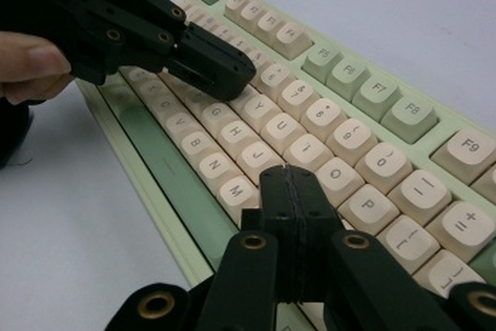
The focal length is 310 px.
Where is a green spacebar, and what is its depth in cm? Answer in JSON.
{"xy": [205, 220], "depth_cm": 13.8}
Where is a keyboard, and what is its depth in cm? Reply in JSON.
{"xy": [448, 189], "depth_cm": 12.1}
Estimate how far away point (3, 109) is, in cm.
20.3
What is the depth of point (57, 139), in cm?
22.4
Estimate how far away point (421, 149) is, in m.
0.137
